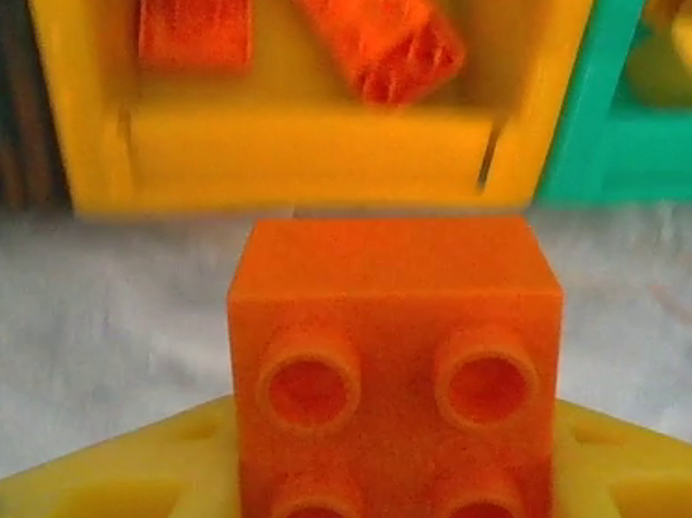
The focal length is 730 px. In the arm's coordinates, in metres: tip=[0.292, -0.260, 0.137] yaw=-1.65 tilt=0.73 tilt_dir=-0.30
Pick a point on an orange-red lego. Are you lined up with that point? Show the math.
Orange-red lego: at (395, 407)
Where the gripper would land if lowered vertically: (394, 440)
Error right in the image ≈ -0.004 m
Error up in the image ≈ 0.006 m
Image right, in the arm's axes = (cos(yaw), sin(yaw)) = (cos(-1.65), sin(-1.65)) = (-0.079, -0.997)
Image up, in the arm's axes = (-sin(yaw), cos(yaw)) = (0.997, -0.079)
Move = error right * image right + error up * image up = -0.004 * (-0.079, -0.997) + 0.006 * (0.997, -0.079) = (0.006, 0.004) m
New position = tip + move = (0.292, -0.260) + (0.006, 0.004) = (0.298, -0.256) m
Length of the move = sqrt(0.006^2 + 0.004^2) = 0.007 m
Lined up (within 0.02 m)? 0.007 < 0.02, so yes
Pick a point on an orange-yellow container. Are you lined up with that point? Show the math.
Orange-yellow container: at (302, 158)
Where the gripper would land if lowered vertically: (394, 440)
Error right in the image ≈ -0.008 m
Error up in the image ≈ 0.060 m
Image right, in the arm's axes = (cos(yaw), sin(yaw)) = (cos(-1.65), sin(-1.65)) = (-0.079, -0.997)
Image up, in the arm's axes = (-sin(yaw), cos(yaw)) = (0.997, -0.079)
Move = error right * image right + error up * image up = -0.008 * (-0.079, -0.997) + 0.060 * (0.997, -0.079) = (0.060, 0.003) m
New position = tip + move = (0.292, -0.260) + (0.060, 0.003) = (0.352, -0.257) m
Length of the move = sqrt(0.060^2 + 0.003^2) = 0.060 m
Lined up (within 0.02 m)? 0.060 >= 0.02, so no
